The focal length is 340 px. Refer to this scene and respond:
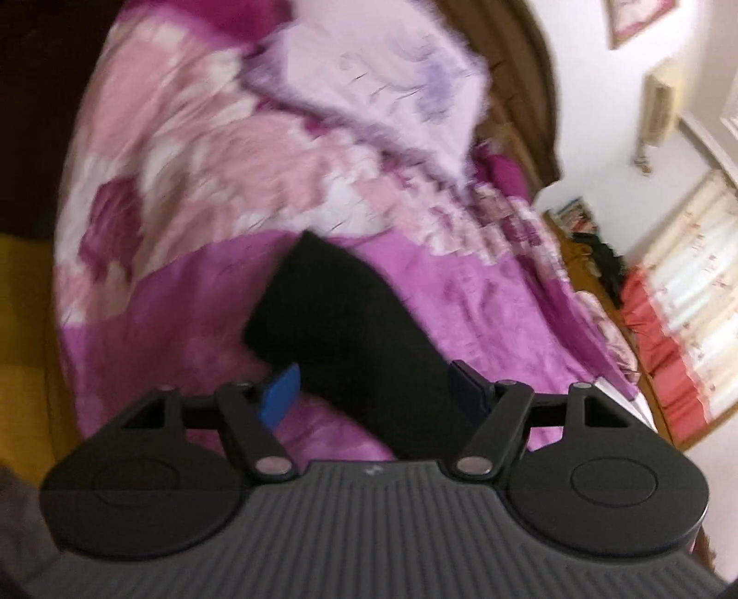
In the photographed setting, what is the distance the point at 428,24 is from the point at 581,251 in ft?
7.69

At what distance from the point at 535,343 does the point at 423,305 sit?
46.5cm

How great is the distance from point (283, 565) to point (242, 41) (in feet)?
1.40

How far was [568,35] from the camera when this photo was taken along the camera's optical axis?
0.95 metres

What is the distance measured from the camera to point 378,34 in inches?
21.00

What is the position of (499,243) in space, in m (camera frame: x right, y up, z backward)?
(0.336, 0.106, -0.876)

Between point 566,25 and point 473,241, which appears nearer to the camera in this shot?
point 473,241

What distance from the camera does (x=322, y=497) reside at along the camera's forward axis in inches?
1.99

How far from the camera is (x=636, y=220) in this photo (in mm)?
2296

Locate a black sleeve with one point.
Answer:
(332, 314)

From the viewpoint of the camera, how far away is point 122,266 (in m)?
0.21

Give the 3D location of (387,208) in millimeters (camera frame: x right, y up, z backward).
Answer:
(17, 93, -422)

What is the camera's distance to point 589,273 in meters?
2.27

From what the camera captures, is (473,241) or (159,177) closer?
(159,177)

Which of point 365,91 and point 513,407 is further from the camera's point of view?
point 365,91

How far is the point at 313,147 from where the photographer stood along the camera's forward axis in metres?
0.33

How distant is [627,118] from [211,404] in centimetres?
265.6

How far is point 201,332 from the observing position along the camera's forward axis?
0.564ft
